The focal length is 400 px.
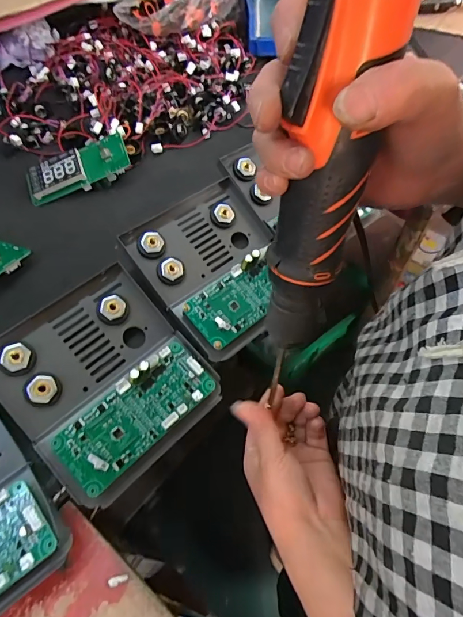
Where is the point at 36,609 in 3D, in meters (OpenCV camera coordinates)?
(-0.148, 0.229, 0.302)

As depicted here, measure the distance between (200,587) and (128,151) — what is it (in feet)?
2.961

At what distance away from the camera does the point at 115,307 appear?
0.388 m

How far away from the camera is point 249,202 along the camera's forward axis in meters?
0.486

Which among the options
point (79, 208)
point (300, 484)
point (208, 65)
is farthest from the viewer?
point (208, 65)

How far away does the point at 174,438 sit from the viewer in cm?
35.5

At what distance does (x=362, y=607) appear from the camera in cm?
17.7

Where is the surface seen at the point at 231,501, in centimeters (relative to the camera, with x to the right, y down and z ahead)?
(-0.1, 49.0, 101.4)

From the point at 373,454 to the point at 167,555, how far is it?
2.917ft

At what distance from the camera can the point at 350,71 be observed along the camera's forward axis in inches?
6.07

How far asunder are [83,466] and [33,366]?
3.93 inches

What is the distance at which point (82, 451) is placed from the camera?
1.086 feet

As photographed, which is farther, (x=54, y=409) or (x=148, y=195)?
(x=148, y=195)

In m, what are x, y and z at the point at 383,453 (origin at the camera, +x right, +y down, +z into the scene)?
(0.067, 0.064, 0.176)

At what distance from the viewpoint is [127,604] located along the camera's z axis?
305mm

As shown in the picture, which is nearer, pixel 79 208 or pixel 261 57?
pixel 79 208

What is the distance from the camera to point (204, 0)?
26.96 inches

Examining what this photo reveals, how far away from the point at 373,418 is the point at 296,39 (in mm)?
170

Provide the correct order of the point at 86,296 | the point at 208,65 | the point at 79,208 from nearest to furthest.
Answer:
1. the point at 86,296
2. the point at 79,208
3. the point at 208,65

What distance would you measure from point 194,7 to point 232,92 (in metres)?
0.177

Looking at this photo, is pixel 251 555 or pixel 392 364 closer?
pixel 392 364

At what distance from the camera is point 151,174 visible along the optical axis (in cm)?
55.8

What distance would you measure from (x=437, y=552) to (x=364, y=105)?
0.158 metres
